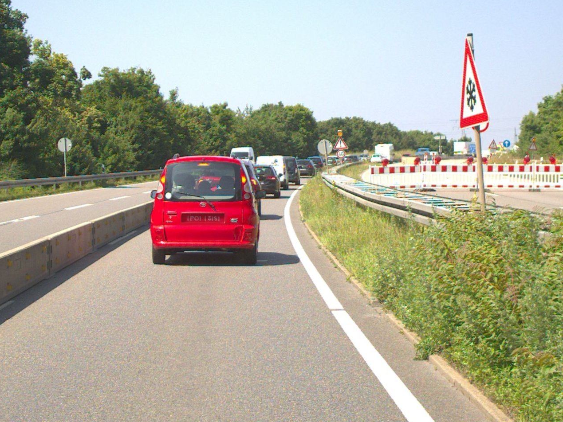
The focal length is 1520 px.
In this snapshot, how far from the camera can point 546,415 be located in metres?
7.96

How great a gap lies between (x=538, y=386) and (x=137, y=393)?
2707mm

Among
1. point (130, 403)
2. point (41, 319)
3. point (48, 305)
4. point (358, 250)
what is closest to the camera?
point (130, 403)

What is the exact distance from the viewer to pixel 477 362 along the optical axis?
35.0ft

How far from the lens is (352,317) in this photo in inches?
601

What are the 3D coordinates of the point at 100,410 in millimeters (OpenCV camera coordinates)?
(-1114, 1219, 9318)

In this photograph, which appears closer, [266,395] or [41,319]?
[266,395]

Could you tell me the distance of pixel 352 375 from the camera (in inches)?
436

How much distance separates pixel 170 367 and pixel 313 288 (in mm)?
7430

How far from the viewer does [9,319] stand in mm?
14587

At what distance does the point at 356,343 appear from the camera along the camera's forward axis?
13000mm

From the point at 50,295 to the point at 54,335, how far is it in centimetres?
403

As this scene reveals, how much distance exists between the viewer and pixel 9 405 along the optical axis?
369 inches

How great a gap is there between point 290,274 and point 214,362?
30.7ft

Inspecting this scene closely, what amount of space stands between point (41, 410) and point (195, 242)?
13.1m

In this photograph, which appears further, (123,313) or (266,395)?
(123,313)

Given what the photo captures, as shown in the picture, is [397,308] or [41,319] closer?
[41,319]

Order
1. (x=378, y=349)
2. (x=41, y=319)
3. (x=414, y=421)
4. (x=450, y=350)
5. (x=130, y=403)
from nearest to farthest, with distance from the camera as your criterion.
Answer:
(x=414, y=421) < (x=130, y=403) < (x=450, y=350) < (x=378, y=349) < (x=41, y=319)

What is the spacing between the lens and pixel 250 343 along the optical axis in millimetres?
12887

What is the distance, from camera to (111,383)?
10.6m

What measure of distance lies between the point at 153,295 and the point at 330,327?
3847 millimetres

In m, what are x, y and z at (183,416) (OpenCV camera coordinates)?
(-0.59, 1.23, 9.19)

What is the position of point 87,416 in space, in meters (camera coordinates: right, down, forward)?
(-1.17, 1.23, 9.16)
